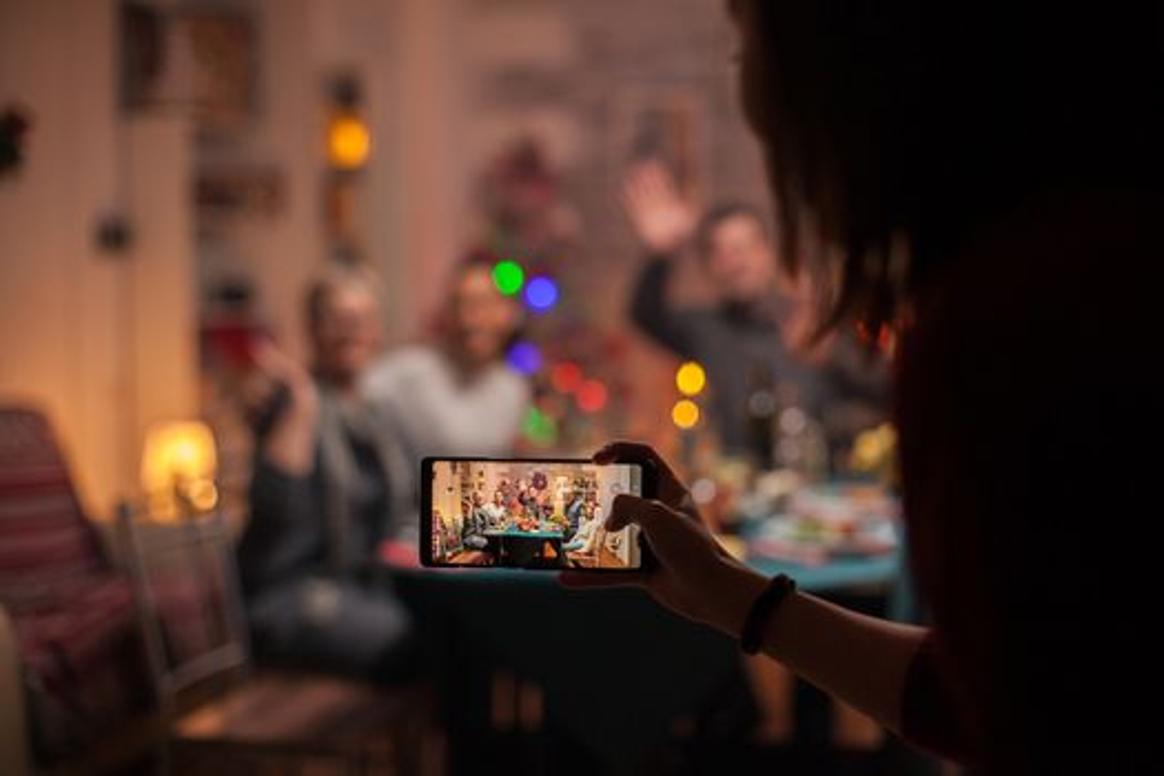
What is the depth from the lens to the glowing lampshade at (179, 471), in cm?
409.8
